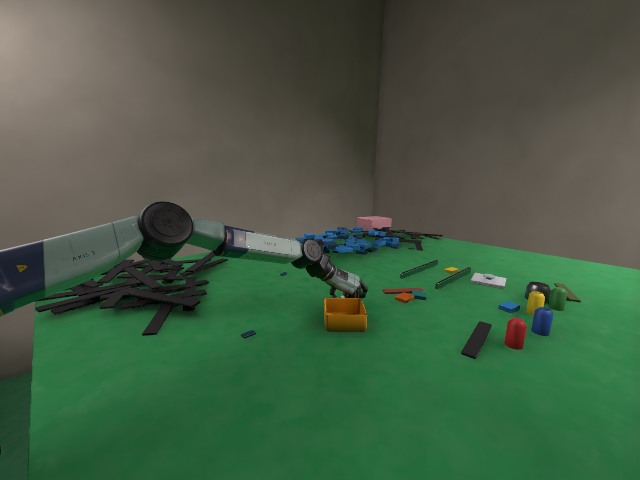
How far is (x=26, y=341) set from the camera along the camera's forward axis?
5.617ft

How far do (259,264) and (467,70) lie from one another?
2.795 meters

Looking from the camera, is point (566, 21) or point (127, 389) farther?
point (566, 21)

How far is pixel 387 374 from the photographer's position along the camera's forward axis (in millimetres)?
607

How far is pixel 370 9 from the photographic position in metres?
3.165

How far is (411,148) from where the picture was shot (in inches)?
129.32

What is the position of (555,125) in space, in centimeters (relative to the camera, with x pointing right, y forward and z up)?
(190.1, 235.5, 92.4)

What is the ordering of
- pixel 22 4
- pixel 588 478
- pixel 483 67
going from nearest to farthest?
pixel 588 478 → pixel 22 4 → pixel 483 67

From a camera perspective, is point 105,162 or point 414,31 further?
point 414,31

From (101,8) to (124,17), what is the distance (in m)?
0.113

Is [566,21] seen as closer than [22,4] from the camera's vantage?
No

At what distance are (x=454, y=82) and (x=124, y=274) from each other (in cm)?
319.3

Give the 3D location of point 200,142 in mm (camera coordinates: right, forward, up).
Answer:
(-898, 2192, 733)

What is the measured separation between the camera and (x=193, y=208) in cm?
223.7

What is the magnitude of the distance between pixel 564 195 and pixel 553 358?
2.316 metres

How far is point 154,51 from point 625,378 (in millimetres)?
2633

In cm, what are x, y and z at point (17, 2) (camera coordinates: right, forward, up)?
(-153.1, 147.7, 120.2)

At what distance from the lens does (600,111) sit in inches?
85.01

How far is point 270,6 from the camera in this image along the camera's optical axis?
94.09 inches

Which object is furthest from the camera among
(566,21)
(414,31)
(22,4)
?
(414,31)

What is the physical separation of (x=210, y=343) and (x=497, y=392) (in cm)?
62.5

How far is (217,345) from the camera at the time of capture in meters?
0.698

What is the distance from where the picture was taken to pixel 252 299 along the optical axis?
0.964 m
